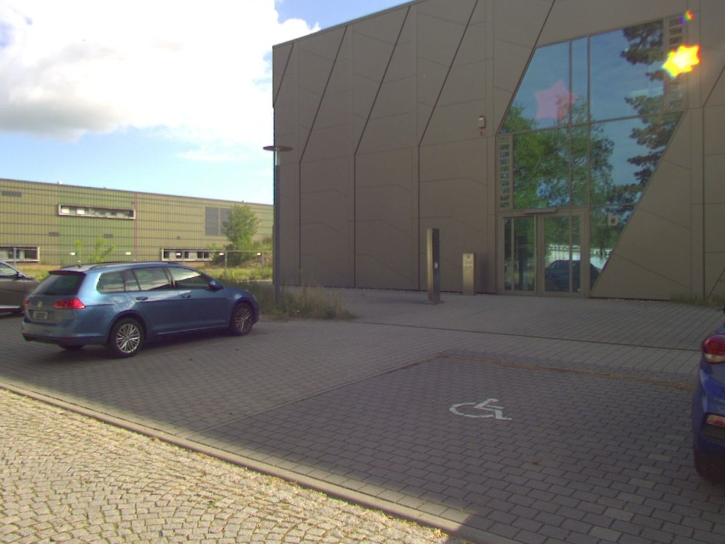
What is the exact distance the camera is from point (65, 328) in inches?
334

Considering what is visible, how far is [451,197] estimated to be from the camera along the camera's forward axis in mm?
20164

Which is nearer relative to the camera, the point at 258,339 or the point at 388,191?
the point at 258,339

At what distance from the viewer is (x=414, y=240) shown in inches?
827

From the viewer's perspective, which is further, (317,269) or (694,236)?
(317,269)

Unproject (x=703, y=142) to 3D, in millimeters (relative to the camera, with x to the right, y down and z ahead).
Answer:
(8641, -3216, 16121)

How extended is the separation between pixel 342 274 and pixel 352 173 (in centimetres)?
372

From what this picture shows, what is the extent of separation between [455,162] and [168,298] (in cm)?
1262

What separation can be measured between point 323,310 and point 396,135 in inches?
377

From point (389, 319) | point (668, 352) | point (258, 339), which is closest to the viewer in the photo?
point (668, 352)

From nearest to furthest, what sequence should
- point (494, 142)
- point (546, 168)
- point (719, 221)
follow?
point (719, 221)
point (494, 142)
point (546, 168)

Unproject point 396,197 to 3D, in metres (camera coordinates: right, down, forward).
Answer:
(1.17, -2.57, 21.30)

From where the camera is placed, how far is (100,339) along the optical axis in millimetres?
8822

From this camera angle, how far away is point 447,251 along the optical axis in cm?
2021

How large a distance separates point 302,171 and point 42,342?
15999mm

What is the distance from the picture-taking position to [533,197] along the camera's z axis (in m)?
42.2

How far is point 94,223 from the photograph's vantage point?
74348 mm

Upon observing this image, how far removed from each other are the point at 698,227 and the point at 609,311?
386cm

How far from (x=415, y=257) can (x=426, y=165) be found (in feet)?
10.0

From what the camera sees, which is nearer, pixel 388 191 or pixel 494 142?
pixel 494 142

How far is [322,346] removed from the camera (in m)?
9.99

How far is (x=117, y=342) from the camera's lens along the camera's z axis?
353 inches

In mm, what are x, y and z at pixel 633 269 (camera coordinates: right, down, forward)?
(7303, -94, 17091)
